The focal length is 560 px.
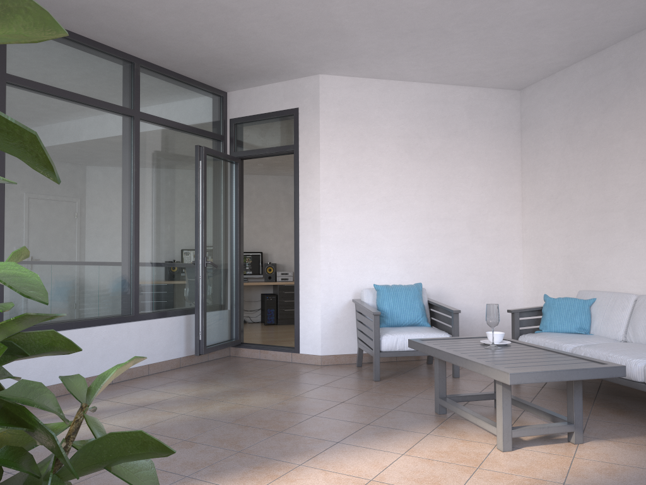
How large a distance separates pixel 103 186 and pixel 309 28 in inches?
85.9

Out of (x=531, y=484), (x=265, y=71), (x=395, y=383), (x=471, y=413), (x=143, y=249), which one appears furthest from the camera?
(x=265, y=71)

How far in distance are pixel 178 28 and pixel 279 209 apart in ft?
19.8

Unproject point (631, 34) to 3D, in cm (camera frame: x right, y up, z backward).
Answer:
(256, 173, -464)

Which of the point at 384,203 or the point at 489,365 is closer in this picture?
the point at 489,365

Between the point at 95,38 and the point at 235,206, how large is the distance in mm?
2116

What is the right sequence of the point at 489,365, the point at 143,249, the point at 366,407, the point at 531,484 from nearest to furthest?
the point at 531,484 → the point at 489,365 → the point at 366,407 → the point at 143,249

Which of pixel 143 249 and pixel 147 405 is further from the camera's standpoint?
pixel 143 249

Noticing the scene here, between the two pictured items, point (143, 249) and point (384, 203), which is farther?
point (384, 203)

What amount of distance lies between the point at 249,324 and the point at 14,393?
32.1 ft

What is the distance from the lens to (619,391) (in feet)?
14.4

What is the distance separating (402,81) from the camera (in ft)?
19.1

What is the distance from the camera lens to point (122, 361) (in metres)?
4.85

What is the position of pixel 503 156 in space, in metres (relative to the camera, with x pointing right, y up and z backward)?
(1.97, 0.94, -6.11)

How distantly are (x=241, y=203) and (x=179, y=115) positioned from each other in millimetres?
1179

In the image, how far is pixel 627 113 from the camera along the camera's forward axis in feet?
15.5

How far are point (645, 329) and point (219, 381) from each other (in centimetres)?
341

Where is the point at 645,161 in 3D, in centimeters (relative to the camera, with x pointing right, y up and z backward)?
(261, 65, -454)

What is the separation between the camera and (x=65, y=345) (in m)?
0.26

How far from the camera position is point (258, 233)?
10266 millimetres

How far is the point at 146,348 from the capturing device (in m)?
5.08

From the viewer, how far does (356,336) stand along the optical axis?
221 inches

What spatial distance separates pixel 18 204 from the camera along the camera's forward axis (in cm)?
414
